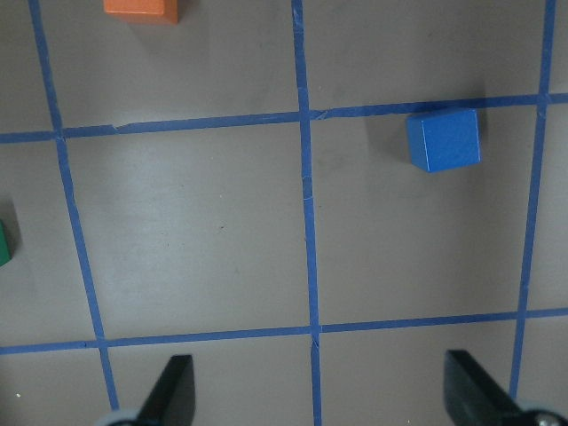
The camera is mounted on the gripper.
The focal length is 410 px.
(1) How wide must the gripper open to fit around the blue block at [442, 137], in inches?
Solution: 2.4
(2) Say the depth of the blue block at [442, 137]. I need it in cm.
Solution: 36.6
